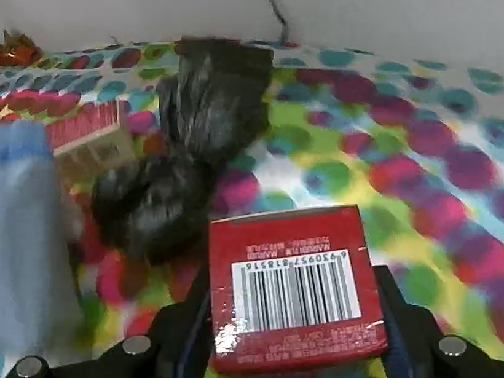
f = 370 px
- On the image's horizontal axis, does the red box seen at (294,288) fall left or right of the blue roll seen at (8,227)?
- Right.
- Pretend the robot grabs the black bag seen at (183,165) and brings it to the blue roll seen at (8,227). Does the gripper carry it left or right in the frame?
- Left.
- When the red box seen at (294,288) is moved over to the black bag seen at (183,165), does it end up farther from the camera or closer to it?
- Farther.
